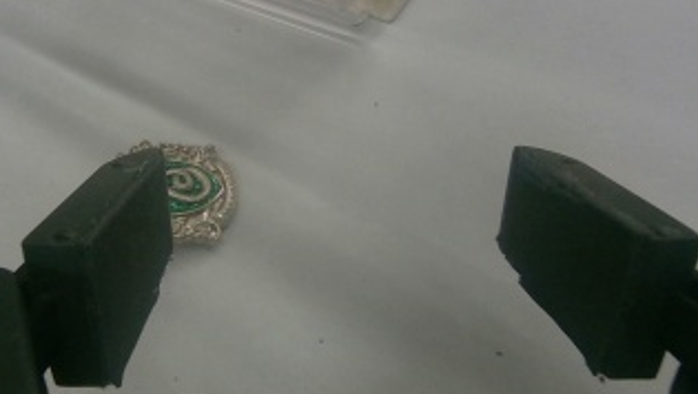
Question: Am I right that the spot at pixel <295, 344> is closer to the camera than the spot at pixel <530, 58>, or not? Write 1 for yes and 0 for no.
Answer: 1

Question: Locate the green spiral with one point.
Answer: <196, 191>

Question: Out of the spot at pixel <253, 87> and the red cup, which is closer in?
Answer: I can't tell, because I don't see any red cup.

